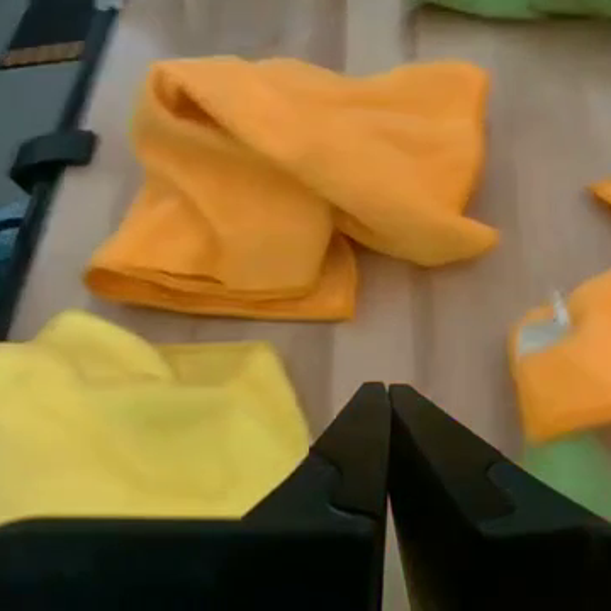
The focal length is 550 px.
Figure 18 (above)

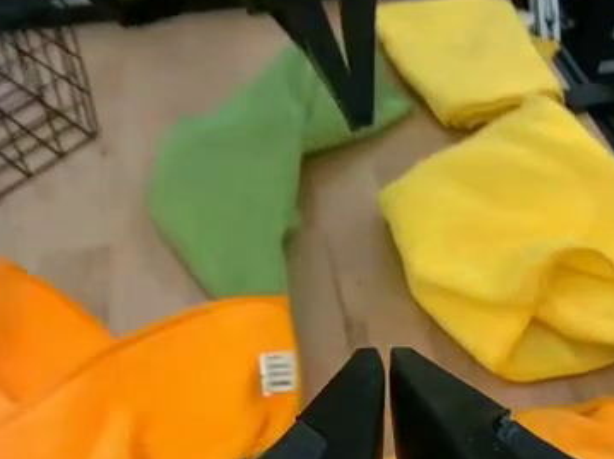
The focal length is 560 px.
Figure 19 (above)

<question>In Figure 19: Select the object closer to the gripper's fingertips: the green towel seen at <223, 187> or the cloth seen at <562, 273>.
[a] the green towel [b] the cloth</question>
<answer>b</answer>
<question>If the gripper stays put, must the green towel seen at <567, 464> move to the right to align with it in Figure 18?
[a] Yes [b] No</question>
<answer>b</answer>
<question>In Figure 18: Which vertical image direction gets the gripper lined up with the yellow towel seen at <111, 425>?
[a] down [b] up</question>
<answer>a</answer>
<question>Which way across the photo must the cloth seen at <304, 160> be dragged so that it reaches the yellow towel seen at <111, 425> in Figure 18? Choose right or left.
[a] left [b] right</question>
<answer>a</answer>
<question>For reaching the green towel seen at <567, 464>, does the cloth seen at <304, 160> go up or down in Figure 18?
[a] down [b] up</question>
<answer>a</answer>
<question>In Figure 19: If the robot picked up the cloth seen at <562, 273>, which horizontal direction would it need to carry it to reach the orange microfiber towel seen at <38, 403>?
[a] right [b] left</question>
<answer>b</answer>
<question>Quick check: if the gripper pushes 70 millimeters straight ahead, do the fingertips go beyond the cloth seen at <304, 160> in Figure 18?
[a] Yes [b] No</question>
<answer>b</answer>
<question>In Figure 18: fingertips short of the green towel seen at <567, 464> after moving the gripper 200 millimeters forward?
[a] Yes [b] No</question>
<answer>b</answer>
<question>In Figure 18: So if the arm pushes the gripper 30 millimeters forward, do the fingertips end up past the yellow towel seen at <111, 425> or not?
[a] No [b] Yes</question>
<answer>a</answer>
